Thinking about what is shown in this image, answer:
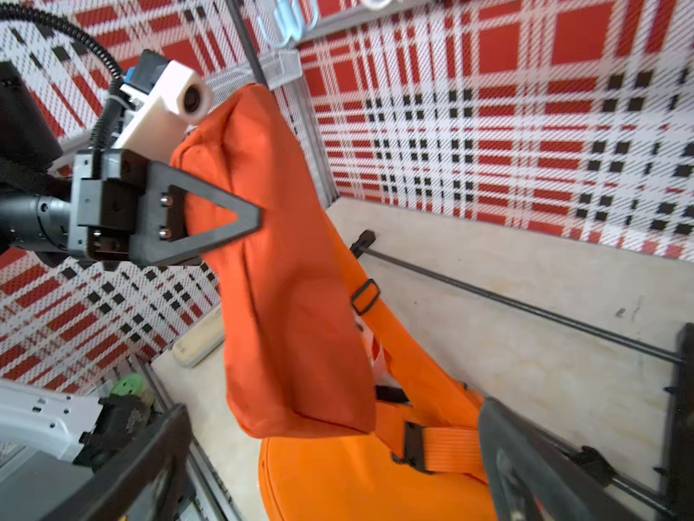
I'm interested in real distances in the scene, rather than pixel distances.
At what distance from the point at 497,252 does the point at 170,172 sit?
0.636 metres

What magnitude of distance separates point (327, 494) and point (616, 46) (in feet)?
2.236

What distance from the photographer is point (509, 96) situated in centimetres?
56.8

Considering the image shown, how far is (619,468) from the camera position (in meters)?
0.360

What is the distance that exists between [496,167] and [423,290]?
30.8 centimetres

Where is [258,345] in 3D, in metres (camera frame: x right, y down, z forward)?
(-0.060, 0.053, 0.193)

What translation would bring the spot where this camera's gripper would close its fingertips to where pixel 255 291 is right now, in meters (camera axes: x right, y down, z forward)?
(-0.058, -0.030, 0.101)

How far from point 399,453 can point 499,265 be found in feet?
1.519

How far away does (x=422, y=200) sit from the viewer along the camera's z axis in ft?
2.793

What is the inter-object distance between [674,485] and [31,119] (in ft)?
2.143

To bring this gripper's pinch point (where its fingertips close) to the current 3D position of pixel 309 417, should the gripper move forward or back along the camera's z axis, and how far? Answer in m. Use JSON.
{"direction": "forward", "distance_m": 0.119}

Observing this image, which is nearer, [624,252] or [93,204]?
[93,204]

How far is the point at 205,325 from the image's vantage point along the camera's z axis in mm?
632

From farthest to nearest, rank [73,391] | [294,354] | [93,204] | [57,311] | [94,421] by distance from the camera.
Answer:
[73,391] → [57,311] → [94,421] → [294,354] → [93,204]

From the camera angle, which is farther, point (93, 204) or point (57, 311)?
point (57, 311)

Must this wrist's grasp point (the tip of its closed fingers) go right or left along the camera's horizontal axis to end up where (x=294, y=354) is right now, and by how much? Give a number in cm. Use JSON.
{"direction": "left", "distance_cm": 3.4}

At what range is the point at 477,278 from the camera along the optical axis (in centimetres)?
61.0

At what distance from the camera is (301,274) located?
0.737 feet

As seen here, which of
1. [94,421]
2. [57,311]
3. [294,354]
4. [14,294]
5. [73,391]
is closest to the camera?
[294,354]

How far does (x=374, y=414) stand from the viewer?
0.248m

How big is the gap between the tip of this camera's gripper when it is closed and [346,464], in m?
0.291

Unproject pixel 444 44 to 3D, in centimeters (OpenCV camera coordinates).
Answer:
(18.7, -39.0, 57.2)

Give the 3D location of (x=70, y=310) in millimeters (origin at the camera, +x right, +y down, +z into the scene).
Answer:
(-576, 96, 569)

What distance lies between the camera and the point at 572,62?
1.601 ft

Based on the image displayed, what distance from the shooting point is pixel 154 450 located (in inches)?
3.04

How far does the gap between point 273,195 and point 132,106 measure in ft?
0.387
